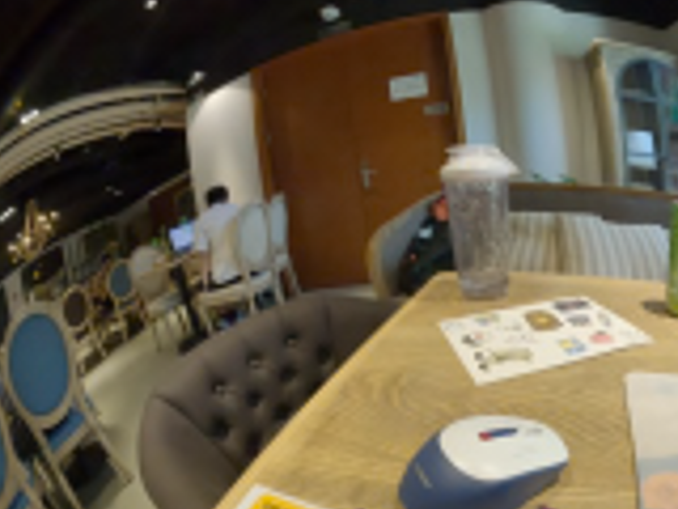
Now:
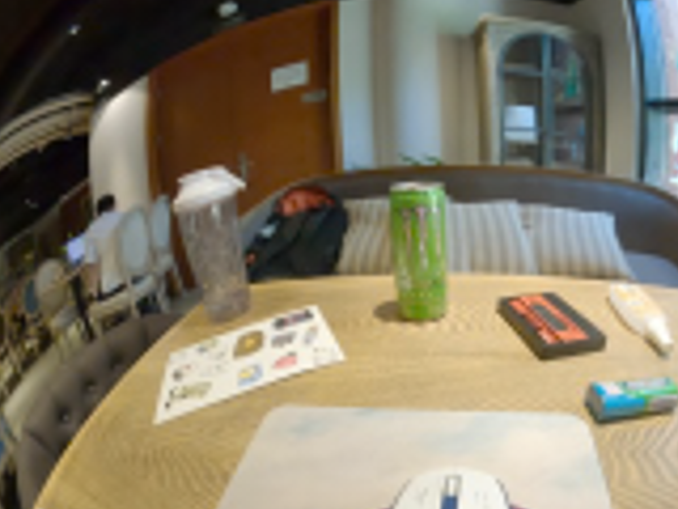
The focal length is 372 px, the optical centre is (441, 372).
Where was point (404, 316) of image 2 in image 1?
[672, 312]
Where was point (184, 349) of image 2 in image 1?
[456, 320]
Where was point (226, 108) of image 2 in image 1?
[344, 113]
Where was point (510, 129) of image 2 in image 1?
[633, 154]
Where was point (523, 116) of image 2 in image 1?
[643, 142]
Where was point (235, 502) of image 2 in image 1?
[649, 447]
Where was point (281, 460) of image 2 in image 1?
[666, 412]
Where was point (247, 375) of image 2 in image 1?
[569, 346]
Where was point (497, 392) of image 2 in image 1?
out of view
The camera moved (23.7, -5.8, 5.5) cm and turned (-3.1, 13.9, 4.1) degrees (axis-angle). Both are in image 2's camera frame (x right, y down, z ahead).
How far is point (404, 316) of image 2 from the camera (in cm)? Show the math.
Same point in image 1: (672, 312)
Lens distortion: too large to triangulate
Depth by eye: about 42.5 cm
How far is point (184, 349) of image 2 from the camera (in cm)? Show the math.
Same point in image 1: (456, 320)
Lens distortion: too large to triangulate
Depth by eye: about 40.4 cm
